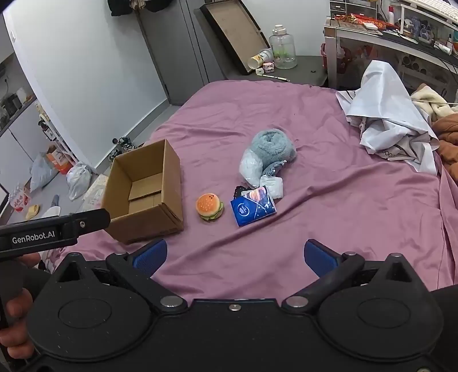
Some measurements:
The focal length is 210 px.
Compute the depth of the cardboard box seen at (142, 197) in camera coordinates. Measure in millimetres. A rough figure will do. Number only.
=> 493
Does the blue packet measure wider than 90 mm across? Answer yes or no.
=> No.
